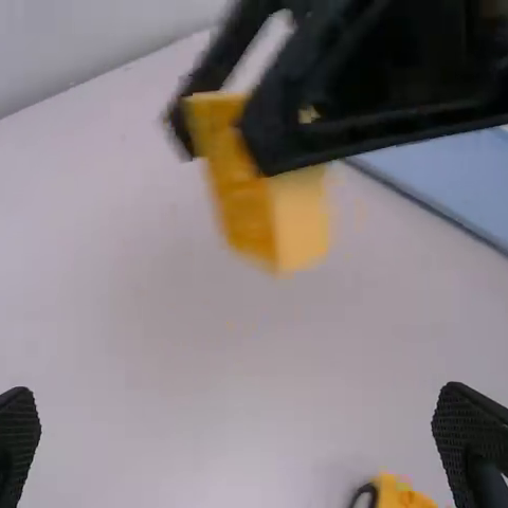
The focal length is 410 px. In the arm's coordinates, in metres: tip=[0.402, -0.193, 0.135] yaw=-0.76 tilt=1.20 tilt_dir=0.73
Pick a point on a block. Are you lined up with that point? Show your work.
Block: pixel (295, 217)
Where the gripper would land if lowered straight down: below the picture
Error right in the picture ~ 0.009 m
Error up in the picture ~ 0.038 m
Picture right, in the arm's axes = (cos(yaw), sin(yaw)) = (cos(-0.76), sin(-0.76)) = (0.725, -0.689)
Picture up, in the arm's axes = (-sin(yaw), cos(yaw)) = (0.689, 0.725)
Move = error right * picture right + error up * picture up = 0.009 * (0.725, -0.689) + 0.038 * (0.689, 0.725) = (0.033, 0.021) m
Goal = tip + move = (0.402, -0.193) + (0.033, 0.021) = (0.435, -0.172) m
Length of the move = sqrt(0.033**2 + 0.021**2) = 0.039 m
Lined up (within 0.02 m)? 0.039 >= 0.02, so no
